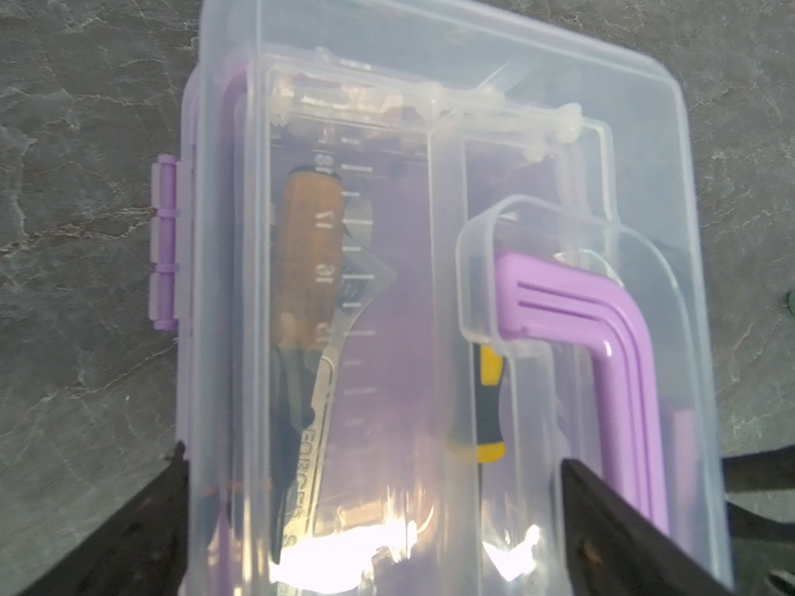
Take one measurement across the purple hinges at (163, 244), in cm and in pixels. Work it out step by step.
True size ≈ 4.8 cm
Endpoints: (163, 154), (163, 330)
Size in the image = 330 − 154 = 176 px
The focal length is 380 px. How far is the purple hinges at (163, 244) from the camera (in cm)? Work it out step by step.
Distance from the camera = focal length × true size ÷ size in the image = 380 × 4.8 ÷ 176 = 10.4 cm
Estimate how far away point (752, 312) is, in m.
0.34
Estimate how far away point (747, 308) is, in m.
0.33
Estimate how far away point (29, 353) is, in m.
0.16
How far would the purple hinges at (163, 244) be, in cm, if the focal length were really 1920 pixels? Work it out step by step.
Distance from the camera = focal length × true size ÷ size in the image = 1920 × 4.8 ÷ 176 = 52.4 cm
